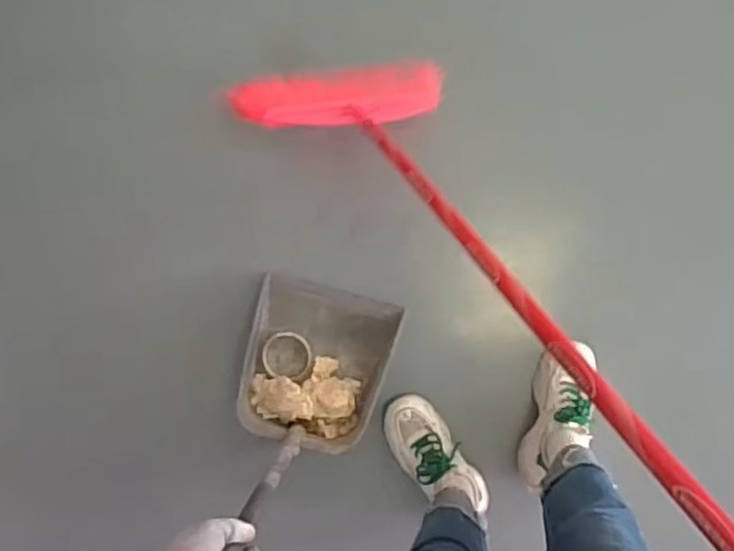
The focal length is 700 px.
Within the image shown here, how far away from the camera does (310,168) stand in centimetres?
120.5

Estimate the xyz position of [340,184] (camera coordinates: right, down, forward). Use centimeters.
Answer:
(-4.7, -14.9, 119.7)

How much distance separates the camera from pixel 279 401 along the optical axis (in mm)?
1134

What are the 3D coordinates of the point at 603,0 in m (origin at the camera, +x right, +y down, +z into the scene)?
(0.746, -0.860, 2.301)

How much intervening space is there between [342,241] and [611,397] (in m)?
0.718

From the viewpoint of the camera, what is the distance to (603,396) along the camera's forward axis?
1.887 ft

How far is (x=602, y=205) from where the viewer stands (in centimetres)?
225.9

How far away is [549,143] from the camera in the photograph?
7.710ft

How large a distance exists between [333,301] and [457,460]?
1.122 ft

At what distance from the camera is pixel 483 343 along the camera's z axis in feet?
4.024

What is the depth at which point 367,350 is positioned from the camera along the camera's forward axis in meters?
1.203

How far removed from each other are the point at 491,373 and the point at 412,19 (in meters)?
1.401

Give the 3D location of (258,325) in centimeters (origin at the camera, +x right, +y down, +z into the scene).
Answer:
(-18.4, 8.8, 117.8)

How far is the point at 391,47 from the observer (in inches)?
87.42

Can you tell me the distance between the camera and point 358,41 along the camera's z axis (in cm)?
218.6
